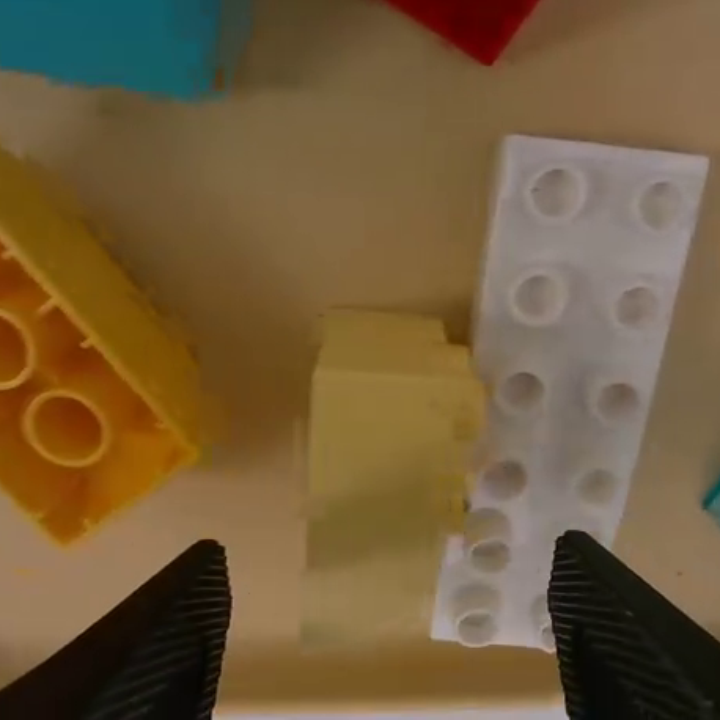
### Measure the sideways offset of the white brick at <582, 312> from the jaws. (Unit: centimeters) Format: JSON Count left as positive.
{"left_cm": -3.3}

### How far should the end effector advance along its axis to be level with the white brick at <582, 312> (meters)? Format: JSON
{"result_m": 0.027}

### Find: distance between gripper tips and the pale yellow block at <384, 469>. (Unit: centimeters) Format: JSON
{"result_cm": 1.8}

